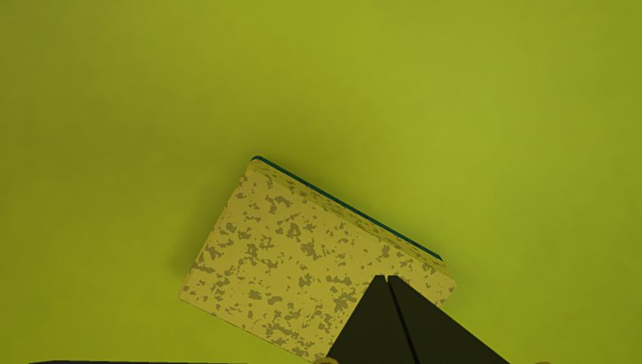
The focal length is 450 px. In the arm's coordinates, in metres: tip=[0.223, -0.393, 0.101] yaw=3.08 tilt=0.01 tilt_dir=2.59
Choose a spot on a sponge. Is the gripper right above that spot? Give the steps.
Sponge: pixel (300, 262)
Going straight down, the gripper lands at: (352, 182)
Gap right in the image ≈ -0.025 m
Gap up in the image ≈ -0.029 m
Image right, in the arm's axes = (cos(yaw), sin(yaw)) = (cos(3.08), sin(3.08)) = (-0.998, 0.062)
Image up, in the arm's axes = (-sin(yaw), cos(yaw)) = (-0.062, -0.998)
Move = gap right × image right + gap up × image up = -0.025 × (-0.998, 0.062) + (-0.029) × (-0.062, -0.998) = (0.027, 0.027) m
Target = tip + move = (0.223, -0.393) + (0.027, 0.027) = (0.250, -0.366) m
Length of the move = √(0.027² + 0.027²) = 0.038 m
Lined up (within 0.02 m)? 0.038 ≥ 0.02, so no
